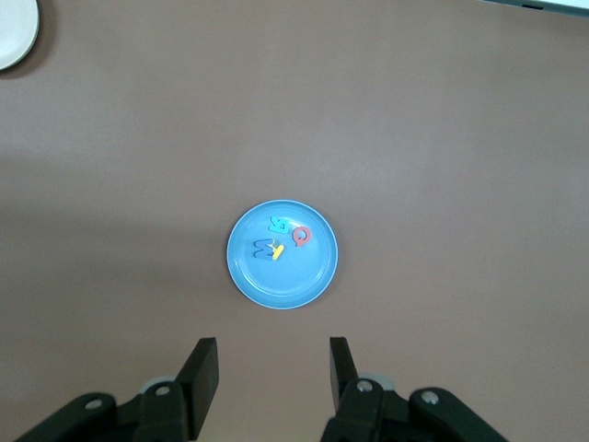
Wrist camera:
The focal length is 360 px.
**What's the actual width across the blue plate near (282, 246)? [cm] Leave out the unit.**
19.7

